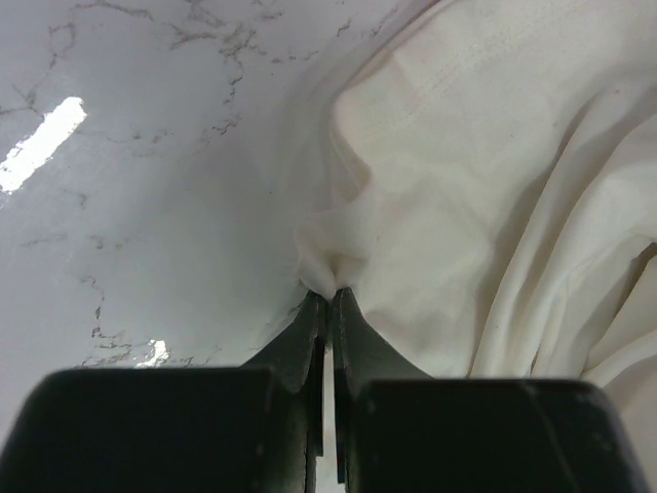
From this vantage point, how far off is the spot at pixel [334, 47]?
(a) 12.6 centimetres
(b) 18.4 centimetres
a
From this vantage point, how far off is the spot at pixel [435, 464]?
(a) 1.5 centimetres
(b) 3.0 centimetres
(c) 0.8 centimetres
b
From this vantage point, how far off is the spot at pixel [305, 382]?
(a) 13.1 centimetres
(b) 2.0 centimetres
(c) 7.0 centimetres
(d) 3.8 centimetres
c
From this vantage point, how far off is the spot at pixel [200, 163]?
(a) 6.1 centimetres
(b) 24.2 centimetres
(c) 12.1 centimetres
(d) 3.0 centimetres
c
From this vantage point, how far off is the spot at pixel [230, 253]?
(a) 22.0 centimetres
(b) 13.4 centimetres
b
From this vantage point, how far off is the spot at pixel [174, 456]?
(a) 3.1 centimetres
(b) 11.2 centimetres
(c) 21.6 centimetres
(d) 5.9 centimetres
a
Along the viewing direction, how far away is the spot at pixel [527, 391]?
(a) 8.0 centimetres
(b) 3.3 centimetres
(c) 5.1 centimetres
b
